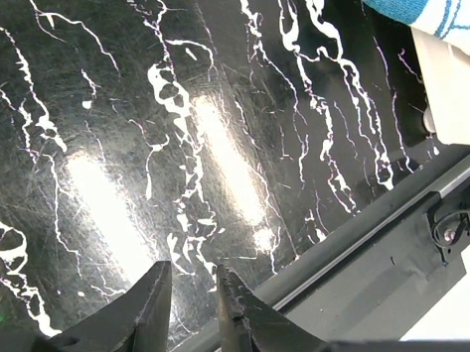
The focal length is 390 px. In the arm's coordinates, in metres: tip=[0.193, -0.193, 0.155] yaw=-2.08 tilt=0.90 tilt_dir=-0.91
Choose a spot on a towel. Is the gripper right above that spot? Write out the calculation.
Towel: at (469, 13)
Where the gripper would land: (105, 236)
Offset right in the image: about 0.277 m
Offset up in the image: about 0.182 m
Image right, in the arm's axes = (cos(yaw), sin(yaw)) = (cos(-2.08), sin(-2.08)) = (-0.487, -0.873)
Image up, in the arm's axes = (-sin(yaw), cos(yaw)) = (0.873, -0.487)
Move = offset right * image right + offset up * image up = 0.277 * (-0.487, -0.873) + 0.182 * (0.873, -0.487) = (0.024, -0.330) m
New position = tip + move = (0.193, -0.193) + (0.024, -0.330) = (0.217, -0.523) m
Distance to move = sqrt(0.024^2 + (-0.330)^2) = 0.331 m
Lined up (within 0.02 m)? 0.331 >= 0.02, so no
